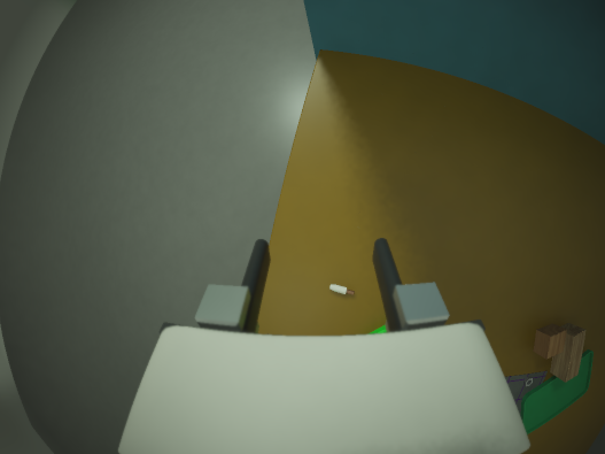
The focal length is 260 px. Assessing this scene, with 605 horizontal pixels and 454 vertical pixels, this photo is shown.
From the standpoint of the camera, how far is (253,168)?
1017 mm

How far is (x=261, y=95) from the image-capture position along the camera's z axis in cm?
102.4

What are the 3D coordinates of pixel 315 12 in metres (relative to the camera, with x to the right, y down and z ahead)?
(0.010, -0.288, 0.265)

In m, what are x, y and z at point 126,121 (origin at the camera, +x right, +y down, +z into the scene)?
(-1.031, -0.579, 1.176)

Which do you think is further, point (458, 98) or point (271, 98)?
point (271, 98)

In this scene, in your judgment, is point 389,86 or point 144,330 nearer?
point 389,86

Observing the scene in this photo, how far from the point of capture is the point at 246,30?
3.477ft

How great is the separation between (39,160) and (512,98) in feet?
9.729

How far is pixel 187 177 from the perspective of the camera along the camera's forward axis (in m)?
1.074

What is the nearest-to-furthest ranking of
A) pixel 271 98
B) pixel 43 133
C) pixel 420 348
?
pixel 420 348
pixel 271 98
pixel 43 133

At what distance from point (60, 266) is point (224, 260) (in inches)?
57.30

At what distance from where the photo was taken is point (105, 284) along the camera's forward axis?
1170 mm

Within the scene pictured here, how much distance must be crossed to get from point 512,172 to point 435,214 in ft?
0.496

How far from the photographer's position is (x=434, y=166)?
31.7 centimetres

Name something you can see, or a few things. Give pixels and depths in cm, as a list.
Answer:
- tray (548,392): 25.4 cm
- plug (341,290): 32.7 cm
- block (569,354): 21.8 cm

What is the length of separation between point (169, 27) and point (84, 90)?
2.890ft

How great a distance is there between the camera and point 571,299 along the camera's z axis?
0.856 ft

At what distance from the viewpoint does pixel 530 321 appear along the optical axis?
0.279 metres
